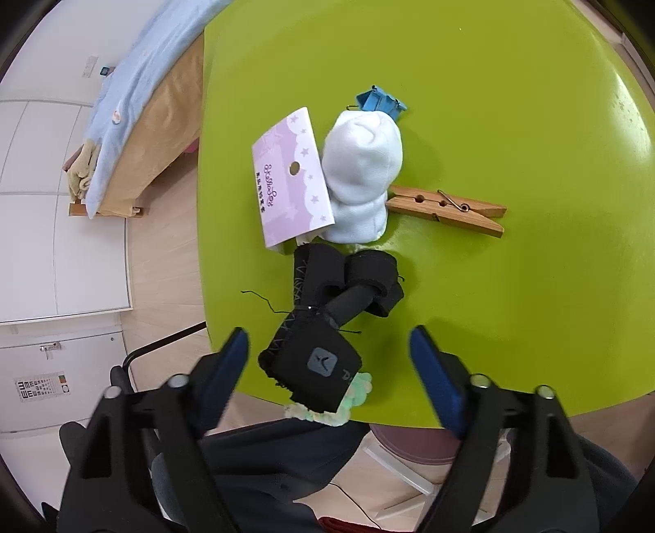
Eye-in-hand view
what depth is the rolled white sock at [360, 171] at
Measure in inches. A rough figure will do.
The rolled white sock at [360, 171] is at a depth of 4in.

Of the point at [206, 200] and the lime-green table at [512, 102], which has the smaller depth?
Of the point at [206, 200] and the lime-green table at [512, 102], the one in front from the camera's view is the lime-green table at [512, 102].

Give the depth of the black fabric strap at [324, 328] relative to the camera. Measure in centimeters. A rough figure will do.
From the viewpoint of this photo, the black fabric strap at [324, 328] is 10cm away.

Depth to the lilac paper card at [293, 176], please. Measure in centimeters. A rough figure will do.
The lilac paper card at [293, 176] has a depth from the camera of 11cm.

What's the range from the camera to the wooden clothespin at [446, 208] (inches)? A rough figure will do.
The distance between the lens and the wooden clothespin at [446, 208] is 4in.

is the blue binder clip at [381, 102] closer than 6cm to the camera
No

